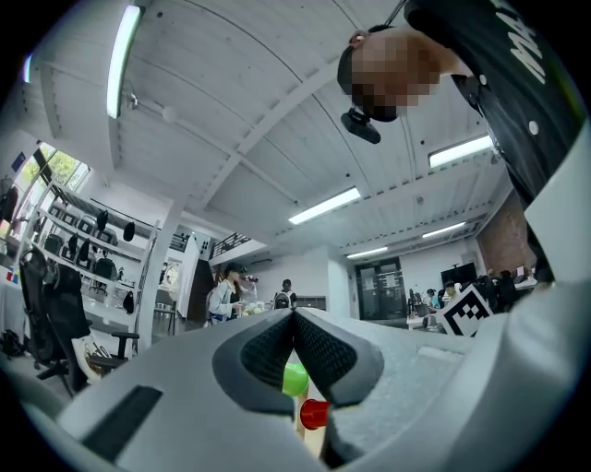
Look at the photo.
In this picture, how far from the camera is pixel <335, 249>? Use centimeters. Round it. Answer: The depth of pixel <335, 249> is 452 centimeters.
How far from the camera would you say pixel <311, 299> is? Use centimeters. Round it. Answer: Along the camera's viewing axis, pixel <311, 299> is 358 centimeters out.
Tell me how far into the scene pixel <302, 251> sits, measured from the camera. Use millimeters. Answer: The camera is separated from pixel <302, 251> by 4625 millimeters.
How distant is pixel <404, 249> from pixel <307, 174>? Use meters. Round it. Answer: The estimated distance from pixel <404, 249> to pixel <307, 174> is 4.81 meters.
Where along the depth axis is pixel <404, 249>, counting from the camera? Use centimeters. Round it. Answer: Pixel <404, 249> lies at roughly 446 centimeters from the camera.
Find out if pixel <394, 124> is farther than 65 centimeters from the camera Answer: Yes
